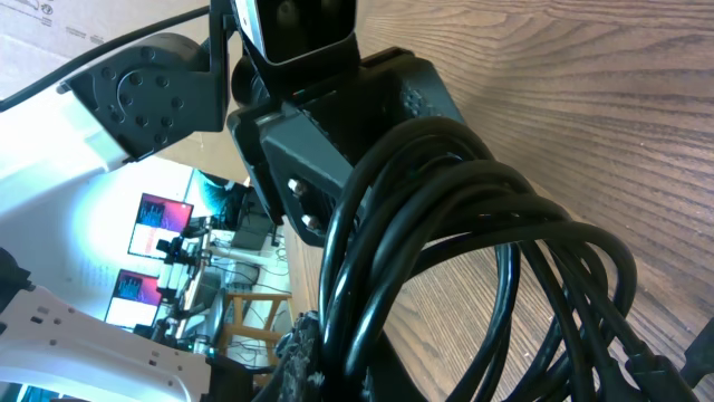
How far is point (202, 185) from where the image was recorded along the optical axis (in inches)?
144.61

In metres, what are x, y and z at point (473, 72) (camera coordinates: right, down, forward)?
(0.126, -0.134, 0.382)

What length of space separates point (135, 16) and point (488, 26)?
68.7 centimetres

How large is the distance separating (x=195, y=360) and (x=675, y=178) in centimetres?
44.3

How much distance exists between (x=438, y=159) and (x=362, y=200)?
0.073 feet

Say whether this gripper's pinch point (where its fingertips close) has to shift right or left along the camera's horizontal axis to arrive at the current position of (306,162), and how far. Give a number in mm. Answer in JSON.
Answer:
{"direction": "left", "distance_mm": 18}

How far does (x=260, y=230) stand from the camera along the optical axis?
380.2 centimetres

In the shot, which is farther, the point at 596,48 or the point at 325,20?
the point at 596,48

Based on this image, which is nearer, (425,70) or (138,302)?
(425,70)

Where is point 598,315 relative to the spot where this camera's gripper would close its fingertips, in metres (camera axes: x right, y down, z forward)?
(0.066, -0.004, 0.001)

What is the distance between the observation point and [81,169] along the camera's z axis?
227mm

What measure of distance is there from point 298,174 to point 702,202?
0.202m

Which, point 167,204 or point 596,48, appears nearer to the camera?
point 596,48

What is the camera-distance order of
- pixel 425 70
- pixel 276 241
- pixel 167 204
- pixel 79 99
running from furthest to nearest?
pixel 276 241 > pixel 167 204 > pixel 79 99 > pixel 425 70

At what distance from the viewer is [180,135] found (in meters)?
0.223

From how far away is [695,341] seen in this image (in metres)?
0.169

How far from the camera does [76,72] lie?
0.206 metres

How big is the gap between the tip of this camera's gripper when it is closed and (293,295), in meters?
0.621

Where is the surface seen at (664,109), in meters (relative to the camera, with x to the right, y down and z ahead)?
(0.181, -0.052, 0.209)

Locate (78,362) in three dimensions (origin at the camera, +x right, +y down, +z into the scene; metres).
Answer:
(-0.242, 0.143, 0.314)

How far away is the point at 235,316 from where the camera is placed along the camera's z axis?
2162 millimetres

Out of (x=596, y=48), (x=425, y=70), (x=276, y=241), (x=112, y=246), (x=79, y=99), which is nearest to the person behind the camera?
(x=425, y=70)

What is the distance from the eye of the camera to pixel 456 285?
0.317 metres

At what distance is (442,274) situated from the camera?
13.25 inches

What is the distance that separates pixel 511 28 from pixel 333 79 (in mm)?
262

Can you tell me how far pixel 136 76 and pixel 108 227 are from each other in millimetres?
3482

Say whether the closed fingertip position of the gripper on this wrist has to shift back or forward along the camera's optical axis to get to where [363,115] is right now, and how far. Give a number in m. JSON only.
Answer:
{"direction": "forward", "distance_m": 0.076}
